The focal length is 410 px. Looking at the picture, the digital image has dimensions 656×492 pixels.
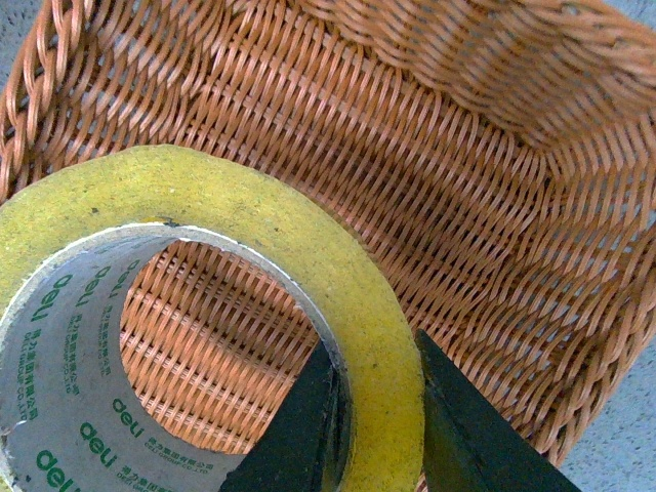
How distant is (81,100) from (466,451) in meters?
0.163

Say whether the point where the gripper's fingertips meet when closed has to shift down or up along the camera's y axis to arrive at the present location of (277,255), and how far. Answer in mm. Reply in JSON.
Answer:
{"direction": "up", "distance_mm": 22}

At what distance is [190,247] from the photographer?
19.6cm

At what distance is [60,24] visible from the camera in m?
0.131

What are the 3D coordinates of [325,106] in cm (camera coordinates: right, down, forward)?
(-0.1, -6.7, 18.9)

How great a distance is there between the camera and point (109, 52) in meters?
0.146

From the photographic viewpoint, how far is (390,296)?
8.1cm

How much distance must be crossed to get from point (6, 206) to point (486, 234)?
18.6 cm

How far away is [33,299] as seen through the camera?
0.082 m

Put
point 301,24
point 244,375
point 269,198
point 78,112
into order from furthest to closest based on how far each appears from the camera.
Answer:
1. point 244,375
2. point 301,24
3. point 78,112
4. point 269,198

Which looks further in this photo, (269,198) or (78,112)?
(78,112)

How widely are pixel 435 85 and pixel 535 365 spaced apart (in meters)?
0.133

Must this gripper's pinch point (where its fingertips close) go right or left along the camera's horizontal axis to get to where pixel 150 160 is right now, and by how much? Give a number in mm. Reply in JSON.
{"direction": "left", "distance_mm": 42}

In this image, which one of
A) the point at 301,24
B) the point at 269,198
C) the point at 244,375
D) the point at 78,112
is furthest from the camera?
the point at 244,375

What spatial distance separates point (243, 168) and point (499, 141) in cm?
15.8

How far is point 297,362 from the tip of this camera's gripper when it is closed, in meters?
0.112

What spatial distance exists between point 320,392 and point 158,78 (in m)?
0.150

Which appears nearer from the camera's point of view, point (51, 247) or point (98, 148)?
point (51, 247)

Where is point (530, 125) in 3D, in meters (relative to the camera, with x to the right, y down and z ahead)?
(0.094, -0.059, 0.190)

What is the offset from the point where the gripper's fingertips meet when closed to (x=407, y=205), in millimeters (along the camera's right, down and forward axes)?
(31, -45, 99)

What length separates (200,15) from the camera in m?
0.169

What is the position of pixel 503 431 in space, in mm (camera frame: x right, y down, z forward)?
(29, 29, 66)

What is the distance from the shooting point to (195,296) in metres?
0.198

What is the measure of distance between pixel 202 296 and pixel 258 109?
0.093 m

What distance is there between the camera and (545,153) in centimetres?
19.8

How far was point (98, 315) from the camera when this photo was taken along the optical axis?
11.4 centimetres

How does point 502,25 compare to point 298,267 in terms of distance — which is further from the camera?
point 502,25
